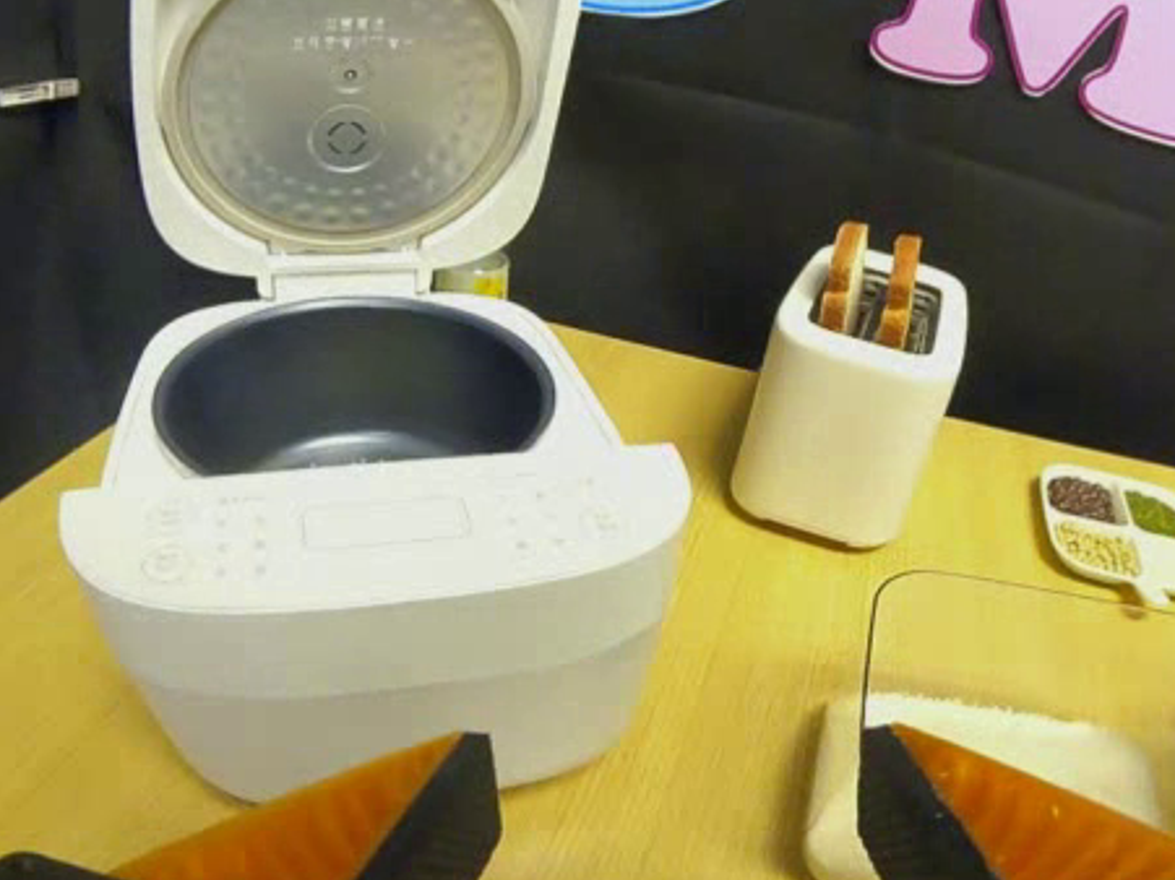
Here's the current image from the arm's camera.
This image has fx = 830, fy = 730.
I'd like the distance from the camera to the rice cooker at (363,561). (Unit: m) approximately 0.236 metres
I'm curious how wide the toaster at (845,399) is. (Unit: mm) approximately 124 millimetres
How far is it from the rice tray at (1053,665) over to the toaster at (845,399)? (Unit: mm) approximately 246 millimetres
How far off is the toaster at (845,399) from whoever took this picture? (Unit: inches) approximately 20.0 inches
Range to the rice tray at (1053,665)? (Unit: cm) approximately 46.9 centimetres
